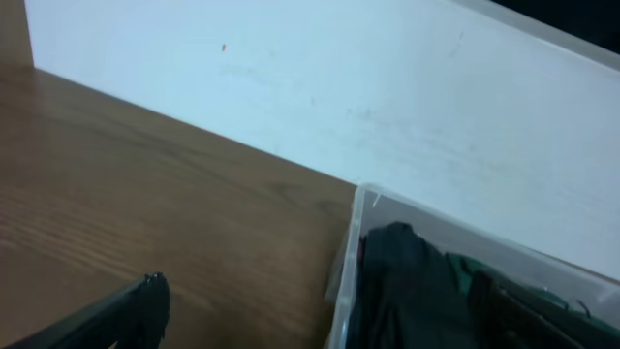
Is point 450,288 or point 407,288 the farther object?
point 450,288

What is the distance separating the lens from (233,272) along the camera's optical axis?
1.264 feet

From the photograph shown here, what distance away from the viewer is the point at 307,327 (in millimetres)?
361

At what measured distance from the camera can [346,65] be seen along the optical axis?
0.53m

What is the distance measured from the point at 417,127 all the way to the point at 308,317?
379 mm

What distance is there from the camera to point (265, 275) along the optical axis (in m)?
0.40

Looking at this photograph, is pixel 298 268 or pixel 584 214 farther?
pixel 584 214

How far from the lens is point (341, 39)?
51.3cm

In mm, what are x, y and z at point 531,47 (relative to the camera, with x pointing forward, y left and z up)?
(486, -342, 199)

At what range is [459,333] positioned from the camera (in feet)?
0.78

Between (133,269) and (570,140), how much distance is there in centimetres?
70.7

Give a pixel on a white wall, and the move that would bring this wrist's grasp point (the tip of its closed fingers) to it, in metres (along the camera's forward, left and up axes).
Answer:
(388,87), offset (0.447, -0.133, 0.185)

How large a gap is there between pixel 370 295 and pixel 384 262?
4.4 centimetres

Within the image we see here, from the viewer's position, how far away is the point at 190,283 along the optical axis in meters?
0.36

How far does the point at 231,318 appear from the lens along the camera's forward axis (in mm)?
339

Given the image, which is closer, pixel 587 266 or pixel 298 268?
pixel 298 268

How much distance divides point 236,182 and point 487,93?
449mm

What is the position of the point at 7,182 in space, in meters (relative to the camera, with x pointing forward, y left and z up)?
(0.380, 0.372, -0.009)
